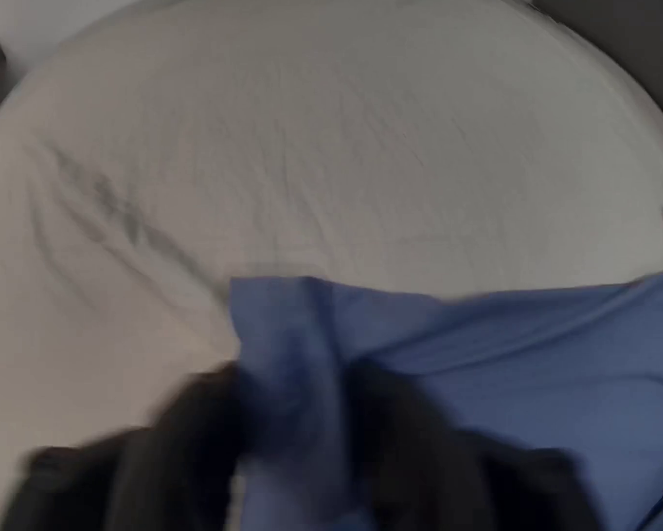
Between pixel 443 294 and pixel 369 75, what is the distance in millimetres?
181

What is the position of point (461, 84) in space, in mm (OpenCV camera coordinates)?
(119, -154, 192)

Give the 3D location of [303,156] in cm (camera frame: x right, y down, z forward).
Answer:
(-1.5, -6.2, 14.9)

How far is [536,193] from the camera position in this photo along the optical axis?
0.480 feet

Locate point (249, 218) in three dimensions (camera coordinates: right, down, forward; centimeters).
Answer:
(-4.1, -2.4, 13.3)

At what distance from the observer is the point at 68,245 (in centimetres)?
12.4

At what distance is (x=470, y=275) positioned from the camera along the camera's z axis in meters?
0.124

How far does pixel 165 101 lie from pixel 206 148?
0.089m

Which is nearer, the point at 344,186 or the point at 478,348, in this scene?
the point at 478,348

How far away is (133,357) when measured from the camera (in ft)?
0.341

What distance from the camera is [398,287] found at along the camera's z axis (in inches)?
4.78

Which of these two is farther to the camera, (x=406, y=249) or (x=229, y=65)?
(x=229, y=65)

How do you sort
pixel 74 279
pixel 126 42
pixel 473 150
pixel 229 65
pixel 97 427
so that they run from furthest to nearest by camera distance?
pixel 126 42 > pixel 229 65 > pixel 473 150 > pixel 74 279 > pixel 97 427

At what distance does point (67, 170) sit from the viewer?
14.9 centimetres

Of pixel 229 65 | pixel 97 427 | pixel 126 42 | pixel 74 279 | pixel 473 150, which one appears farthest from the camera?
pixel 126 42

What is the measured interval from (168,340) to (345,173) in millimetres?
123

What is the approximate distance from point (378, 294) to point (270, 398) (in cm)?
6.4

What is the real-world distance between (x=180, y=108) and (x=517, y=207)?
9.82 inches

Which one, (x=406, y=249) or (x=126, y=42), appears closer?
(x=406, y=249)

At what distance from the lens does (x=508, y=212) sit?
0.457 feet

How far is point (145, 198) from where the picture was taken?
0.450ft

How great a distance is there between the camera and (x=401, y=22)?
0.834ft

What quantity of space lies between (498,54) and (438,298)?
0.340 m
